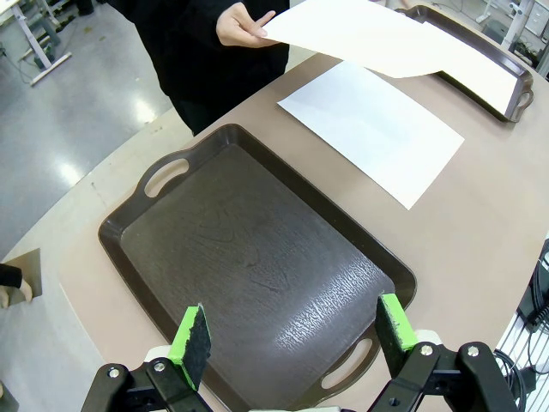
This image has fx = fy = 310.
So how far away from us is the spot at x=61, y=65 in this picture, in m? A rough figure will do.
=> 2.08 m.
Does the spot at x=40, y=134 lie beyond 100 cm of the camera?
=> Yes.
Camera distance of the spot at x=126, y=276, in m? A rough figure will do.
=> 0.38 m.
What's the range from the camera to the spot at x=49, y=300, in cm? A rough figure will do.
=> 128 cm.
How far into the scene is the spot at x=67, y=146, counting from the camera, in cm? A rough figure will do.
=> 166 cm.
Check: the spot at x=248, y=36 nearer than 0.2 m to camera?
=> No.
